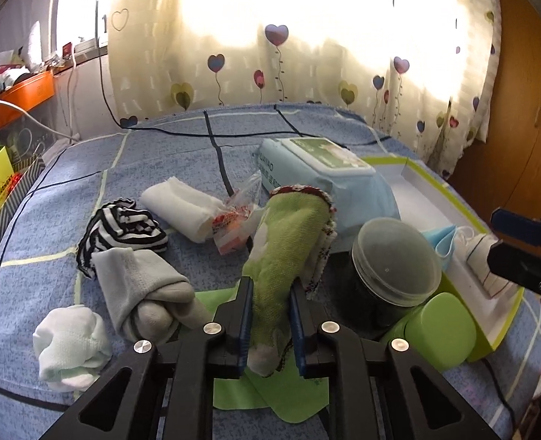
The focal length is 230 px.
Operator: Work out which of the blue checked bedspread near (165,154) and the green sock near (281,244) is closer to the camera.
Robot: The green sock.
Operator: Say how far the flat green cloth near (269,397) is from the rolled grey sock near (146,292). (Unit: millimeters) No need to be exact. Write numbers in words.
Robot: Ninety-nine millimetres.
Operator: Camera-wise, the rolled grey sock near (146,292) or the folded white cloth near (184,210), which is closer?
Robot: The rolled grey sock.
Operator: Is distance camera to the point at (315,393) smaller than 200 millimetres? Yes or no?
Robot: Yes.
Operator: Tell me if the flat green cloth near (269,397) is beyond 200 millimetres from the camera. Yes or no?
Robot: No.
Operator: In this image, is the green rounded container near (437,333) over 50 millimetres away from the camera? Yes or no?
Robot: Yes.
